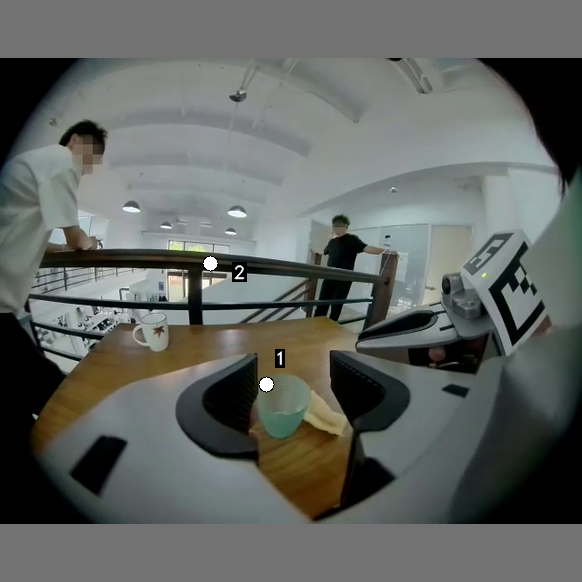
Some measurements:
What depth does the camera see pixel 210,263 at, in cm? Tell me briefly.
I'd say 52.1 centimeters.
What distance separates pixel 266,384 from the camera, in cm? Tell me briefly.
Somewhere near 19.2 centimeters.
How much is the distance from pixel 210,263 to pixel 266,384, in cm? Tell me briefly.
Around 51.7 centimeters, point to point.
